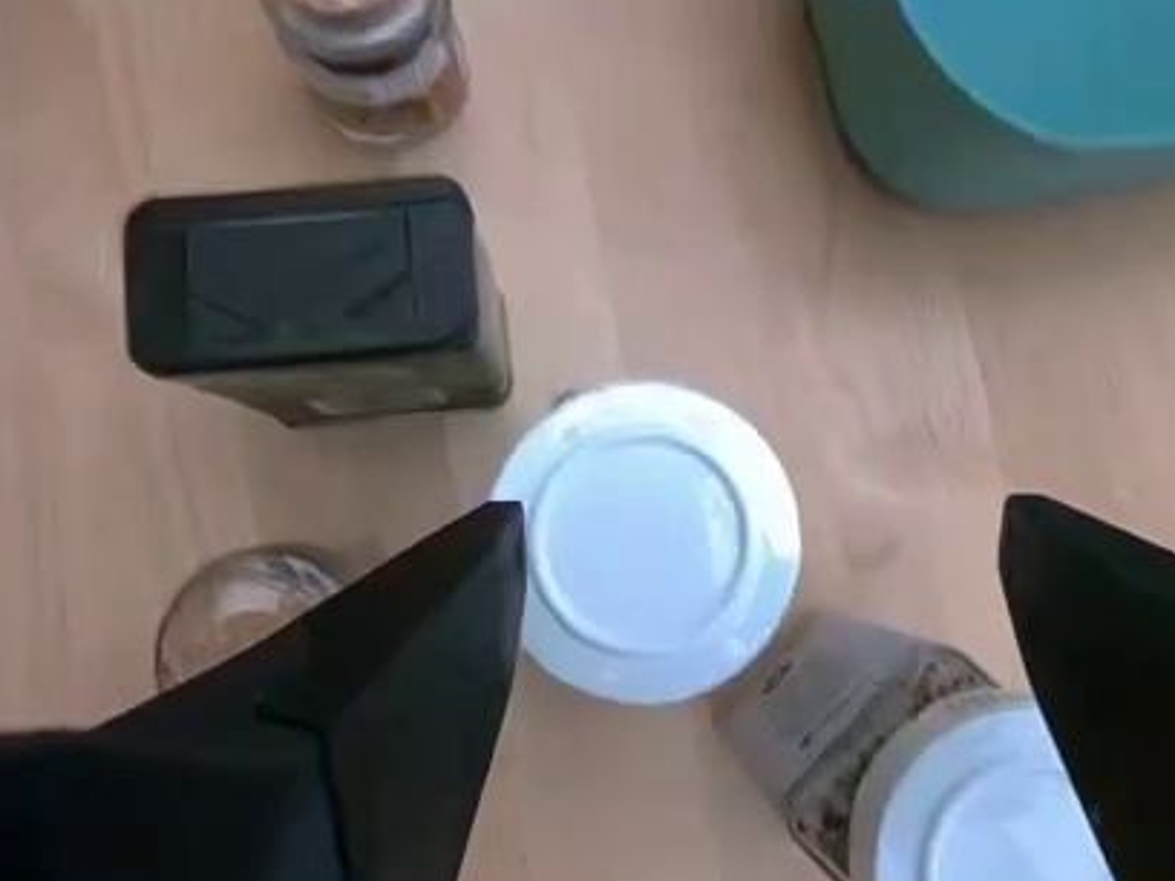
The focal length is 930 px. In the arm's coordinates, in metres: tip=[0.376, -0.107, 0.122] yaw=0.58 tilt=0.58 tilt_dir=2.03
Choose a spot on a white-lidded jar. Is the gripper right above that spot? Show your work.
White-lidded jar: pixel (643, 473)
Spot straight below the gripper: (737, 544)
Offset right in the image: about -0.013 m
Offset up in the image: about 0.010 m
Image right, in the arm's axes = (cos(yaw), sin(yaw)) = (cos(0.58), sin(0.58)) = (0.836, 0.548)
Image up, in the arm's axes = (-sin(yaw), cos(yaw)) = (-0.548, 0.836)
Move = offset right * image right + offset up * image up = -0.013 * (0.836, 0.548) + 0.010 * (-0.548, 0.836) = (-0.016, 0.001) m
New position = tip + move = (0.376, -0.107) + (-0.016, 0.001) = (0.360, -0.106) m
Length of the move = sqrt((-0.016)^2 + 0.001^2) = 0.016 m
Lined up (within 0.02 m)? 0.016 < 0.02, so yes
